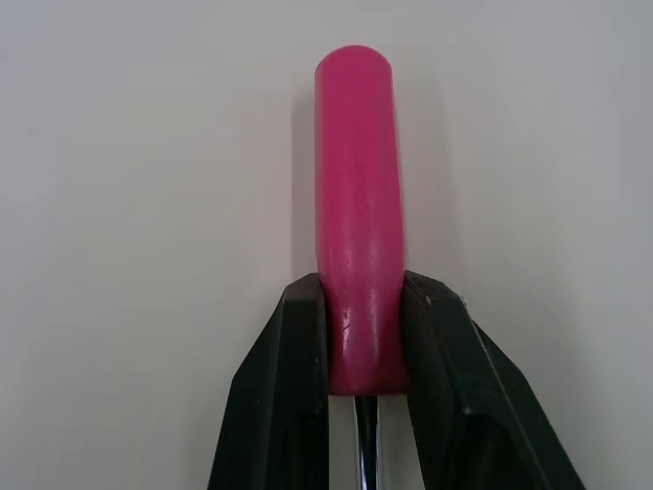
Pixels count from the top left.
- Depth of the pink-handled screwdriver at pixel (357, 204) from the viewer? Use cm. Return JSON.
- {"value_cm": 8.9}
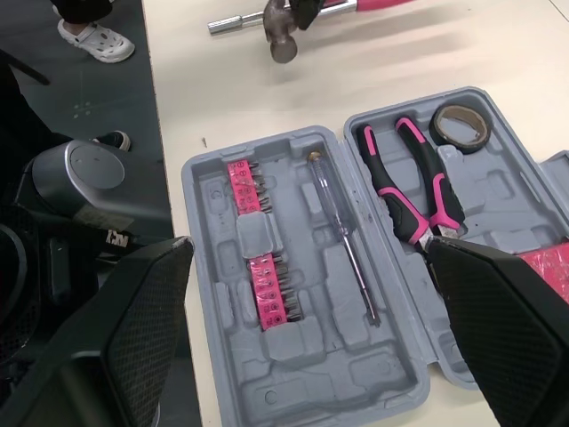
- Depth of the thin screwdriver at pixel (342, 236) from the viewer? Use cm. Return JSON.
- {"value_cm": 23.8}
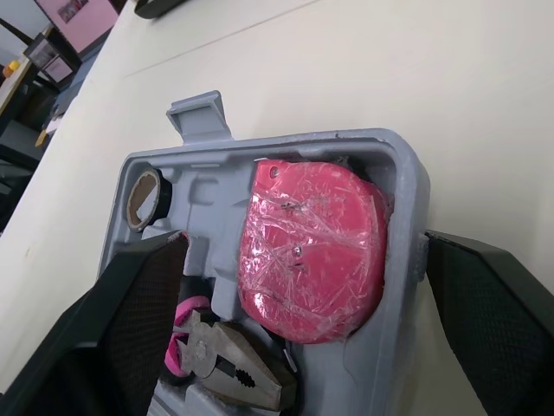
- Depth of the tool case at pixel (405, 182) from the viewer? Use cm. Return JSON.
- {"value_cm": 9.2}
